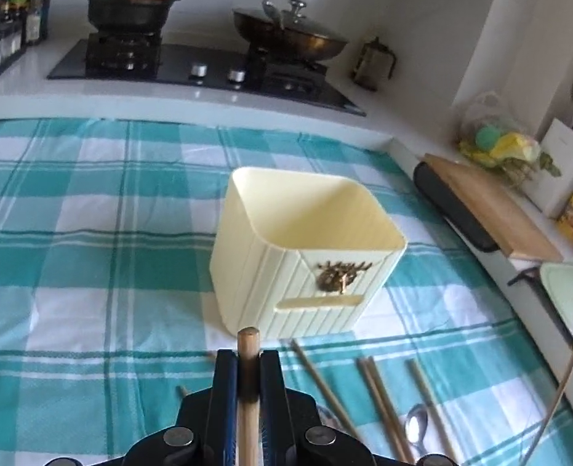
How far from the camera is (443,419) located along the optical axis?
0.36 m

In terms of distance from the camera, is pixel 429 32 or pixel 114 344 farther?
pixel 429 32

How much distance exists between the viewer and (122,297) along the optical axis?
14.01 inches

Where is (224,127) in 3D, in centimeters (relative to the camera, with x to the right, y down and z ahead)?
(-12.0, -21.2, 73.2)

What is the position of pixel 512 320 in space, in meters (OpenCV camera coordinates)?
(0.374, 0.132, 0.533)

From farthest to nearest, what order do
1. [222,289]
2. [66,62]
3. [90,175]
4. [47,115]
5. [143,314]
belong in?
[66,62] > [47,115] > [90,175] > [222,289] > [143,314]

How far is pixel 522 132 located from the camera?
86.7 centimetres

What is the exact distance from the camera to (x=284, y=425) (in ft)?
0.27

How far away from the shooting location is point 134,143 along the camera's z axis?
0.60 metres

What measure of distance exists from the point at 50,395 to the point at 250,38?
895 millimetres

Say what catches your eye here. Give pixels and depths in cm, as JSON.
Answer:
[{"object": "checked cloth", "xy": [51, 289], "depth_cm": 33.1}, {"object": "cream holder", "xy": [309, 258], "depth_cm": 30.9}]

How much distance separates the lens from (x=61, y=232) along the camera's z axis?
15.63 inches

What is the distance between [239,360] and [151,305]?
278 millimetres

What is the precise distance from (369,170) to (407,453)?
603 millimetres

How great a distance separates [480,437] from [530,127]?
2.949ft

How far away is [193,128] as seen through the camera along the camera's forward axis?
69.8cm

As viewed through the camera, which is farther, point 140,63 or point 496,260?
point 140,63

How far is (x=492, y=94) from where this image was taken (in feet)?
3.07
